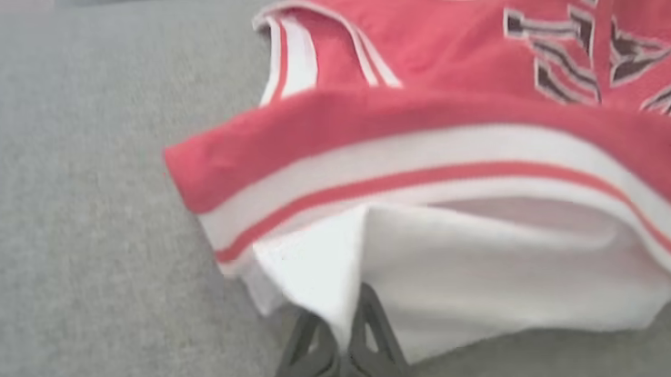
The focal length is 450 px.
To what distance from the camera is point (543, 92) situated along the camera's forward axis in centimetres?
17.7

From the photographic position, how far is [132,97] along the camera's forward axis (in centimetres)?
19.7

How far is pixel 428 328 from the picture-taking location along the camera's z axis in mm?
115

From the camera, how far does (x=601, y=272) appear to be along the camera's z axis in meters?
0.119

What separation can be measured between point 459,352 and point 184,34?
0.214 meters

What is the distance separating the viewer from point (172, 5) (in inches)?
11.18

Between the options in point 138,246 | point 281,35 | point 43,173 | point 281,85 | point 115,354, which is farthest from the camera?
point 281,35

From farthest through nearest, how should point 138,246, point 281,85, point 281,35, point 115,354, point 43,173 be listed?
1. point 281,35
2. point 281,85
3. point 43,173
4. point 138,246
5. point 115,354

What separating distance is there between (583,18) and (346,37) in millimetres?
110

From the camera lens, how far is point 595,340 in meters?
0.125

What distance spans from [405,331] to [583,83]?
13.9 centimetres

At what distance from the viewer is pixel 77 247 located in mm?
135

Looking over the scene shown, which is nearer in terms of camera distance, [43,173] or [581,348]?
[581,348]

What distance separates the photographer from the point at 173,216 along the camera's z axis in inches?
5.78

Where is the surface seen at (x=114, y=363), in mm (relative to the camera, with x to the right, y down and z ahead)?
(-57, 45, 109)

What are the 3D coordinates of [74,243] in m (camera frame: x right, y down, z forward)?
(-0.081, 0.017, 0.137)

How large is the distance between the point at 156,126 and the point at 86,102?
0.122ft

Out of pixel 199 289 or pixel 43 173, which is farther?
pixel 43 173

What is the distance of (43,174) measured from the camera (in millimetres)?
158

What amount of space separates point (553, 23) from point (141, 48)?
0.195 metres

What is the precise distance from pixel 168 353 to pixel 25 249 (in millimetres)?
61

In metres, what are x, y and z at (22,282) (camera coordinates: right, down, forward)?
(-0.091, 0.027, 0.125)

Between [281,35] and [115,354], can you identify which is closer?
[115,354]
